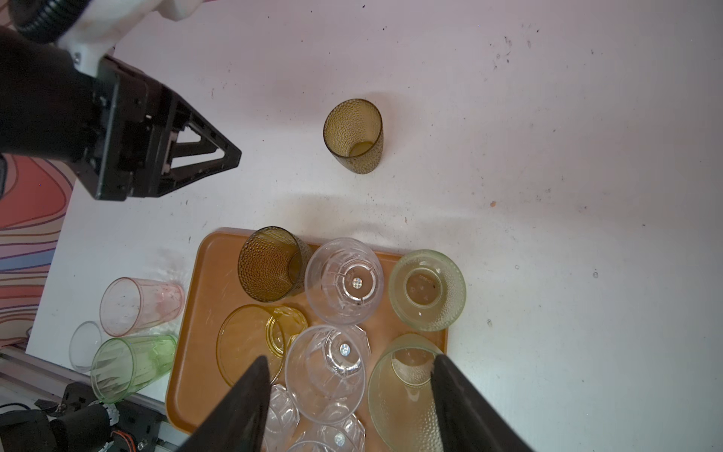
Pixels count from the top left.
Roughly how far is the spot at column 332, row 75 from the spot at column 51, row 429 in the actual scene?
Looks like 61.4 cm.
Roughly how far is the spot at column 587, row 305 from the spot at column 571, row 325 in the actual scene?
Looks like 2.8 cm.
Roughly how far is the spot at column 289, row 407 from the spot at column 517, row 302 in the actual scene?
Looks like 31.1 cm.
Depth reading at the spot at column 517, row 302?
29.5 cm or so.
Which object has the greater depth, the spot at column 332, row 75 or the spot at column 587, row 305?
The spot at column 332, row 75, I'd say.
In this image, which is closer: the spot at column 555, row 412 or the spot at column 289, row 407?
Closer: the spot at column 555, row 412
